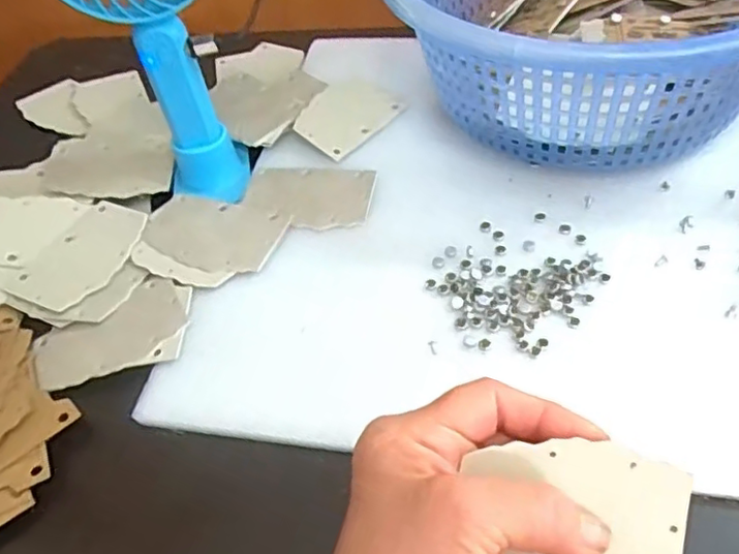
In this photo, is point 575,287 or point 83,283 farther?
point 83,283

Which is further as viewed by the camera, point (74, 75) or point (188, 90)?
point (74, 75)

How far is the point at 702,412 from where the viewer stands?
11.89 inches

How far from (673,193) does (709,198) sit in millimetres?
21

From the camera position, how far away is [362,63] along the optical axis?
0.528 metres

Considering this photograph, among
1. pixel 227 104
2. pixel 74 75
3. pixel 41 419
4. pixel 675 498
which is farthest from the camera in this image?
pixel 74 75

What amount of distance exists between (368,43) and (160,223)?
24.3 centimetres

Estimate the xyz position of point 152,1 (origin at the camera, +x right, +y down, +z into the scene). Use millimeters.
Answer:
(-122, -155, 373)

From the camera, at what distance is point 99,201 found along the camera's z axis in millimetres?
447

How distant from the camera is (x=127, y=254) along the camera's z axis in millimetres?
405

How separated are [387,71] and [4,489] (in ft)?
1.243

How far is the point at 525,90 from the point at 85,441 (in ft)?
0.978

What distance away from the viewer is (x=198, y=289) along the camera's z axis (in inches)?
15.10

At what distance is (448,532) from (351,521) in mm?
39

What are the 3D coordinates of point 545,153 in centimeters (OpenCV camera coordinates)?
(10.9, -7.7, 40.0)

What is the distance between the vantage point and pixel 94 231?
0.426 m

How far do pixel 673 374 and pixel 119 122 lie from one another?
43.1 cm

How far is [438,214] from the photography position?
0.404 meters

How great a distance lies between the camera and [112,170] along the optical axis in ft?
1.539

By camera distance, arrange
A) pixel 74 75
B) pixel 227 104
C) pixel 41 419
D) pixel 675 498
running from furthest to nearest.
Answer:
pixel 74 75 → pixel 227 104 → pixel 41 419 → pixel 675 498

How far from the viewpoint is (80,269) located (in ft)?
1.319

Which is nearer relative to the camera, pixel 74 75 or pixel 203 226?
pixel 203 226

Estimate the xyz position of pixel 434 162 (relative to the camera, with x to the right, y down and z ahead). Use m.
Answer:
(0.044, -0.077, 0.439)
